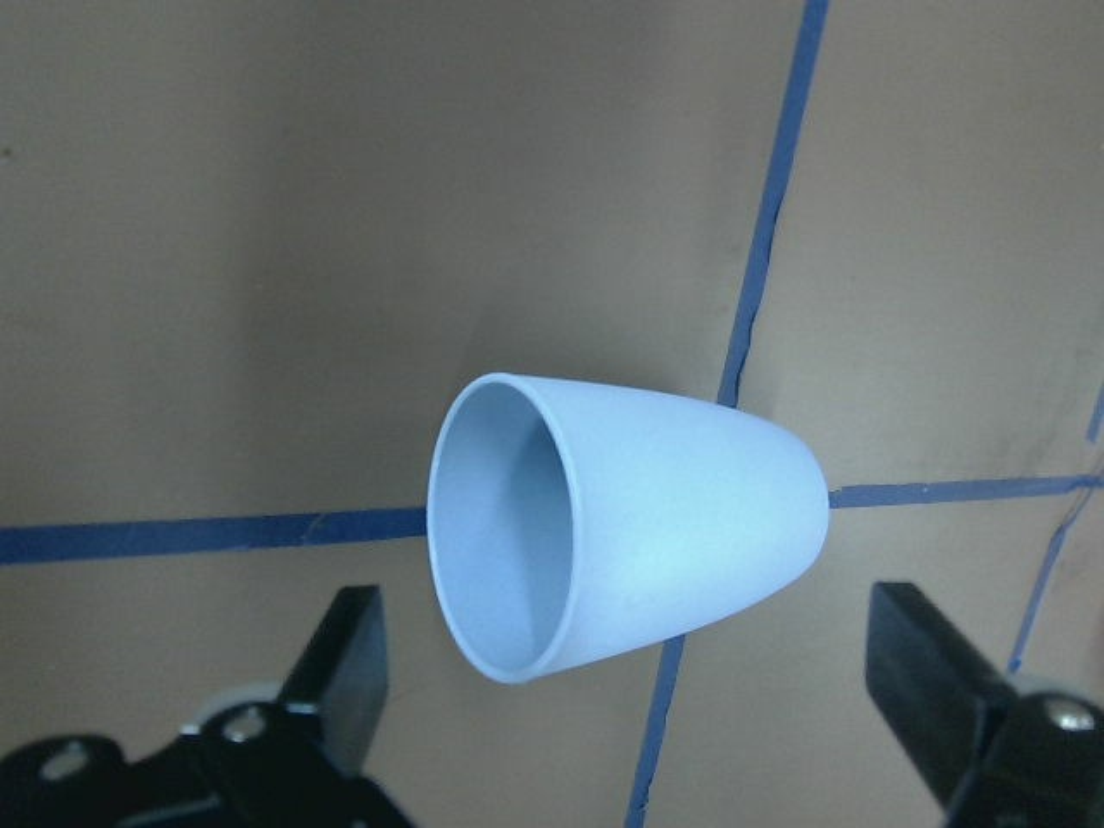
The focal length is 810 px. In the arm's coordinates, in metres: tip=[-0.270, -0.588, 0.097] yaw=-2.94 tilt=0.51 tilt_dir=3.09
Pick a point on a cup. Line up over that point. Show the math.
Cup: pixel (608, 518)
Going straight down, the gripper lands at: (573, 560)
Gap right in the picture ~ 0.011 m
Gap up in the picture ~ 0.007 m
Picture right, in the arm's axes = (cos(yaw), sin(yaw)) = (cos(-2.94), sin(-2.94)) = (-0.980, -0.200)
Picture up, in the arm's axes = (-sin(yaw), cos(yaw)) = (0.200, -0.980)
Move = gap right * picture right + gap up * picture up = 0.011 * (-0.980, -0.200) + 0.007 * (0.200, -0.980) = (-0.009, -0.009) m
Target = tip + move = (-0.270, -0.588) + (-0.009, -0.009) = (-0.279, -0.597) m
Distance to move = sqrt((-0.009)**2 + (-0.009)**2) = 0.013 m
Lined up before the move (within 0.02 m)? 0.013 < 0.02, so yes
